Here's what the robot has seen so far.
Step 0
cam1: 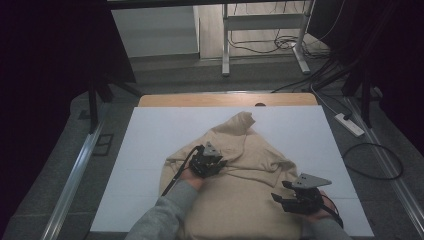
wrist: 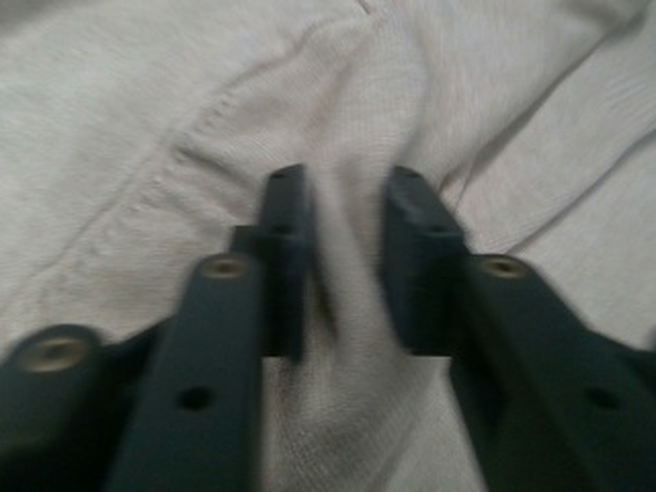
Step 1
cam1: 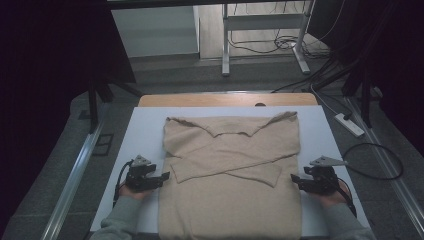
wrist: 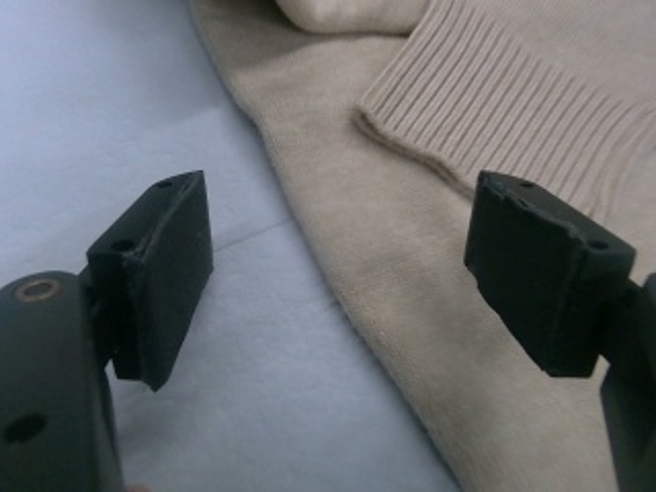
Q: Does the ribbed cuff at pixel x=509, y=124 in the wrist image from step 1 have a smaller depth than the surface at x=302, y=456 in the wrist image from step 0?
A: nope
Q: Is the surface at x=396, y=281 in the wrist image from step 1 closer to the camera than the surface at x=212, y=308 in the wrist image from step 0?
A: nope
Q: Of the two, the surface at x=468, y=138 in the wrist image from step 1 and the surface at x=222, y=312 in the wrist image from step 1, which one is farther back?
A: the surface at x=468, y=138 in the wrist image from step 1
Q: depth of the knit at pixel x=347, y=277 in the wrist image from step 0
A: approximately 4.4 inches
